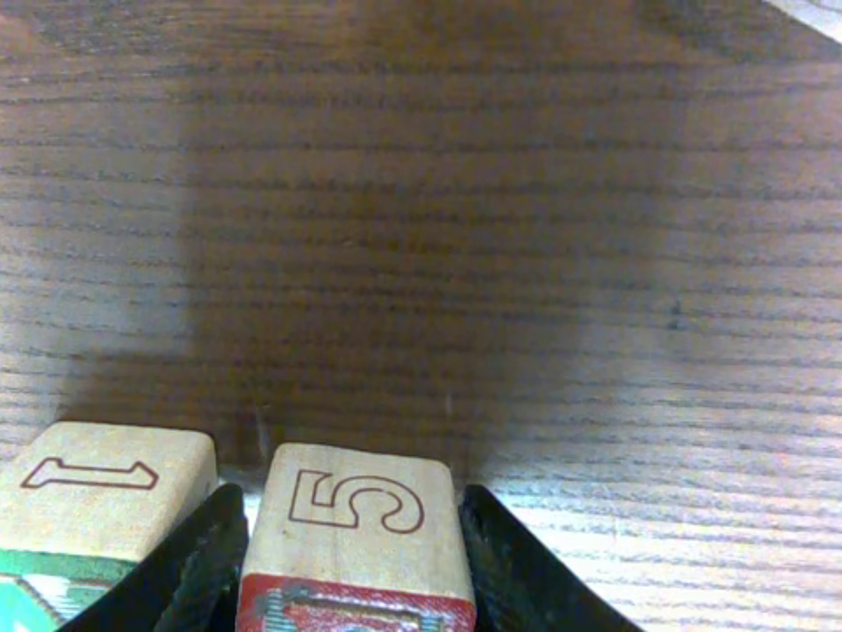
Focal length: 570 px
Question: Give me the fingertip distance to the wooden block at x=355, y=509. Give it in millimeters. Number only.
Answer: 13

